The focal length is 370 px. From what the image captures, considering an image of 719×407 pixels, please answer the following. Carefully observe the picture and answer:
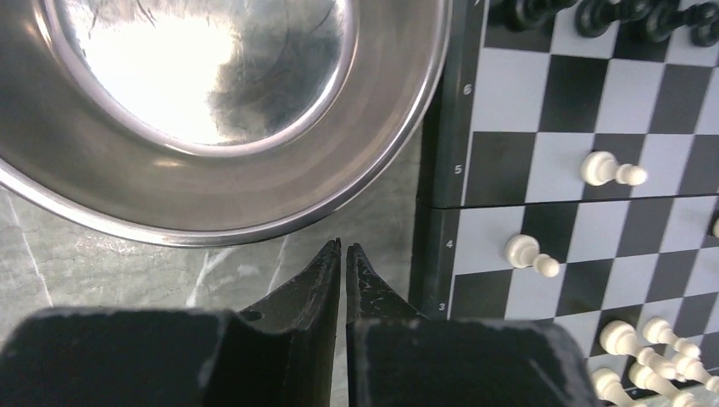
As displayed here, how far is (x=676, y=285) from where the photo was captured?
21.4 cm

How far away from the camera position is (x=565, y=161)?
0.17 m

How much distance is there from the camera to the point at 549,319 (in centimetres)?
19.3

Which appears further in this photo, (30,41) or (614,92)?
(614,92)

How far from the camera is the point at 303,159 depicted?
13.8cm

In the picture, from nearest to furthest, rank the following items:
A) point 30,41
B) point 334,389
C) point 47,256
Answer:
1. point 30,41
2. point 47,256
3. point 334,389

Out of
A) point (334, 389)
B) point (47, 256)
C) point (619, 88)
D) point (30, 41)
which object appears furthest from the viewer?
point (334, 389)

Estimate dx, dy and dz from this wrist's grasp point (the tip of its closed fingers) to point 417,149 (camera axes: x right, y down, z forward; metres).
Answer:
(0.032, -0.042, 0.013)

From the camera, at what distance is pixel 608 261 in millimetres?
192

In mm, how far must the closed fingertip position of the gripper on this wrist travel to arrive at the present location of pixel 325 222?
17

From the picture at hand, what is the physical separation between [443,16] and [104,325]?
0.11 metres

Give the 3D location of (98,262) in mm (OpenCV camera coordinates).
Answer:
(-100, 22, 139)

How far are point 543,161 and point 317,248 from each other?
10.8 cm

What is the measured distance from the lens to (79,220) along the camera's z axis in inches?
3.84

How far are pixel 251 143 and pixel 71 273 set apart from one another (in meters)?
0.09

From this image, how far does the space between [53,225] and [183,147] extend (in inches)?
2.16

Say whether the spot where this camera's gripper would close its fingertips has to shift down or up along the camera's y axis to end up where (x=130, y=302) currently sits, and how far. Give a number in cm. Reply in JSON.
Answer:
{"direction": "down", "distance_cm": 2.2}

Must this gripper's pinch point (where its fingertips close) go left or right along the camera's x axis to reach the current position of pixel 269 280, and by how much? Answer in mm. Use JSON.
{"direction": "left", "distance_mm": 33}

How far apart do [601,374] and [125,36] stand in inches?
11.18

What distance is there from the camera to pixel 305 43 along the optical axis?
0.14 m

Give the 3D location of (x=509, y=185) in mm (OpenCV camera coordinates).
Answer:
(67, -9, 161)

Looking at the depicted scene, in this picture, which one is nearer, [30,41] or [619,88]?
[30,41]

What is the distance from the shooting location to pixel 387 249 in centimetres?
17.3

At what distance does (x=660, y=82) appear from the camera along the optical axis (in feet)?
0.55

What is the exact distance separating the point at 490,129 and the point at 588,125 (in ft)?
0.17

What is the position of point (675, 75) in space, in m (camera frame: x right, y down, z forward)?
(0.147, -0.061, 0.168)
